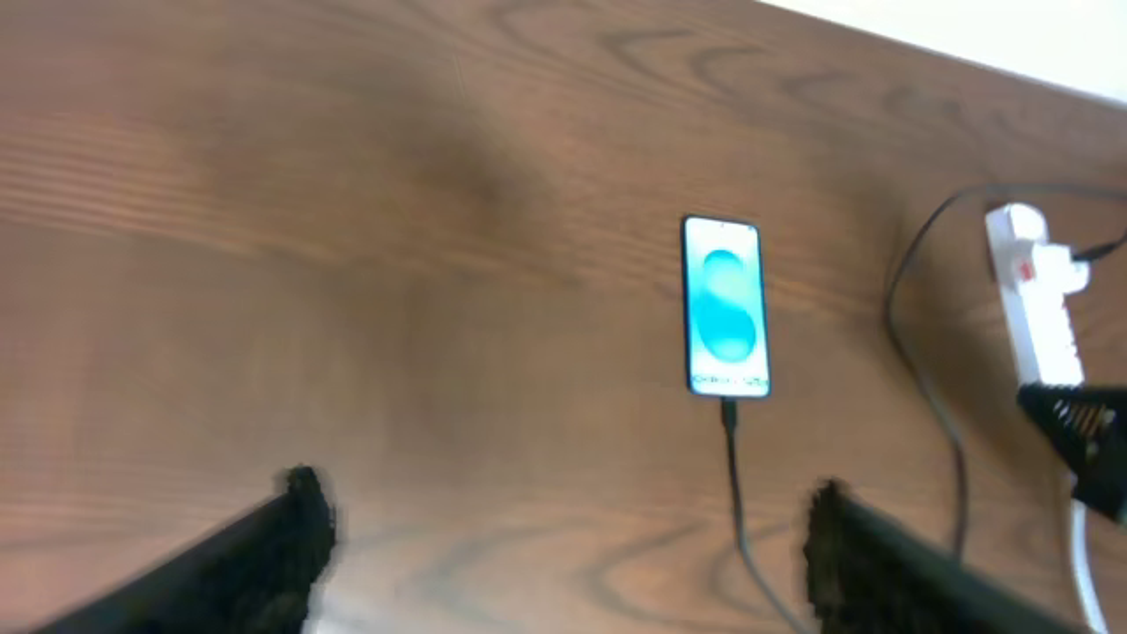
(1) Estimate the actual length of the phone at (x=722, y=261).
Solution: 15.6 cm
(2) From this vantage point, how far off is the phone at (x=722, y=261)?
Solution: 50.7 cm
